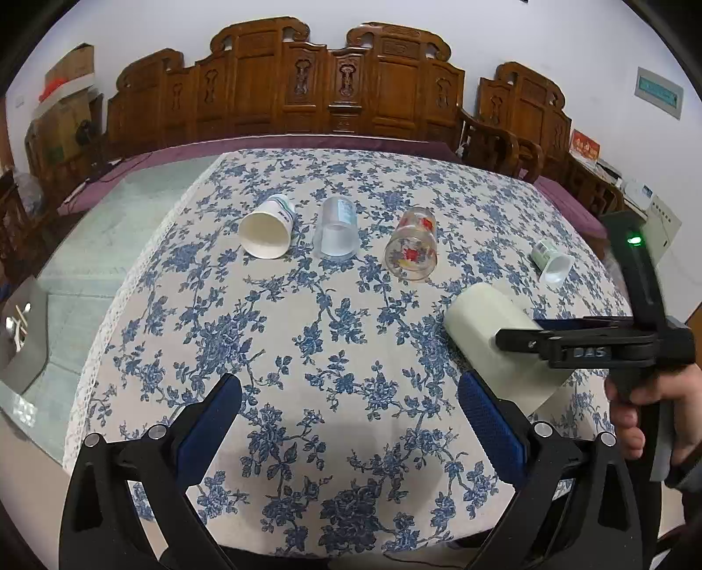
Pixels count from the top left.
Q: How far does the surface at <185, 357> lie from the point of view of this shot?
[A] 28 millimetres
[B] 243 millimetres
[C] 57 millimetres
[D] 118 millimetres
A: B
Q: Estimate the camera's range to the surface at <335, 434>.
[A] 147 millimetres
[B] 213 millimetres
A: B
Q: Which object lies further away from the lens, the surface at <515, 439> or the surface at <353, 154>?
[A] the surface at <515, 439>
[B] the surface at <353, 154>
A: B
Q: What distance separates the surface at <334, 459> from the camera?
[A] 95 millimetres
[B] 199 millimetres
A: B
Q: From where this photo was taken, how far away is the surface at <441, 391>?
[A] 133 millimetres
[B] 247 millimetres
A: B
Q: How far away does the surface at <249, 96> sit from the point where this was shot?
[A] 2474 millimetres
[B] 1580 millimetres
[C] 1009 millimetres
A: C
